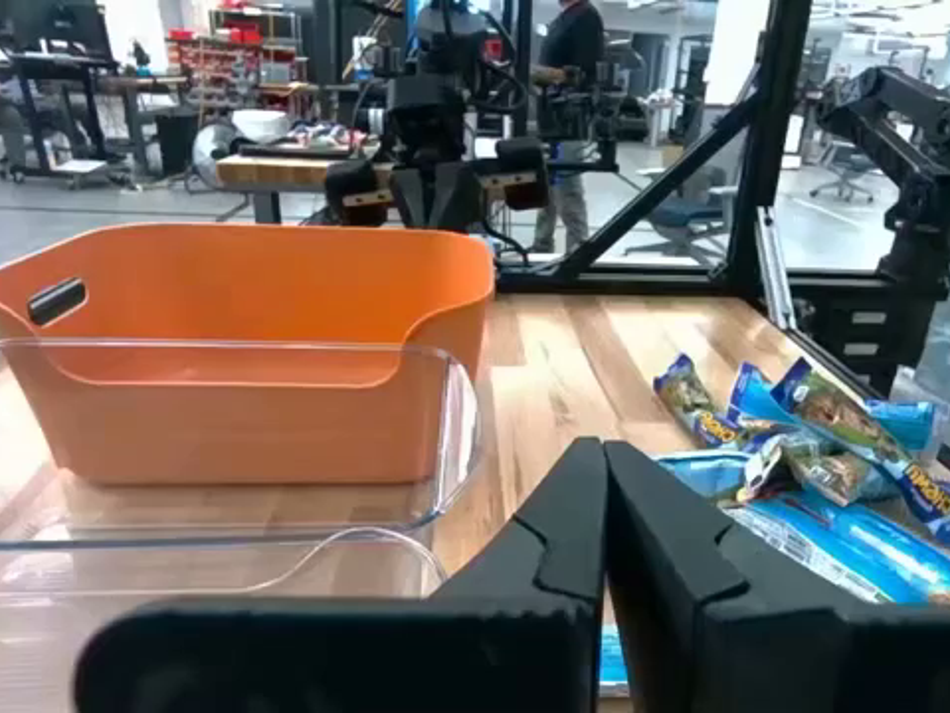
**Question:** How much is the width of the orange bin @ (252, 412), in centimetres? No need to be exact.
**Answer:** 25 centimetres

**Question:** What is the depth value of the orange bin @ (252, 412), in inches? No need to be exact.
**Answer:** 14 inches

